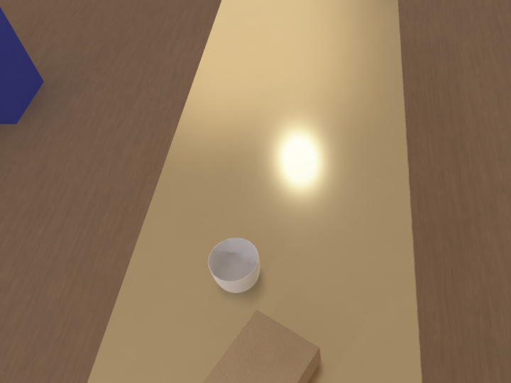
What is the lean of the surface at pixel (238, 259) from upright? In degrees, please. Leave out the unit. 90
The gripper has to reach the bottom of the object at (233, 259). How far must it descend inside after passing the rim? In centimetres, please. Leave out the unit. 5.4
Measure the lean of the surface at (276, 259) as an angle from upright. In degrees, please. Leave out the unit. 90
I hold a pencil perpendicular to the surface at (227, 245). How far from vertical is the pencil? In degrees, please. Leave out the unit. 87
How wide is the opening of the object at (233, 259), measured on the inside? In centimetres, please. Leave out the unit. 10.4
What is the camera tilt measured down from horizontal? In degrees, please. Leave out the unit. 50
